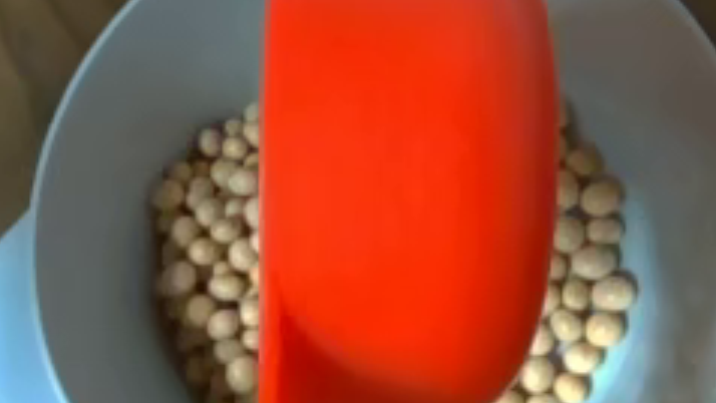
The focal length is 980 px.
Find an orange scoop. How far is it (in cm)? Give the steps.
Position in the image: (410, 172)
Opposite edges: (264, 259), (547, 267)
Size in pixels = √((547 - 264)² + (267 - 259)²) = 283 px
Real size ≈ 2.4 cm
Distance from the camera = focal length × real size / size in pixels = 980 × 2.4 / 283 = 8.3 cm
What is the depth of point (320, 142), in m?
0.078
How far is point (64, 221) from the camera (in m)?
0.180
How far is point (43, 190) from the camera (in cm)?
17.5
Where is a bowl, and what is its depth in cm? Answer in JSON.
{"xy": [169, 73], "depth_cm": 19.0}
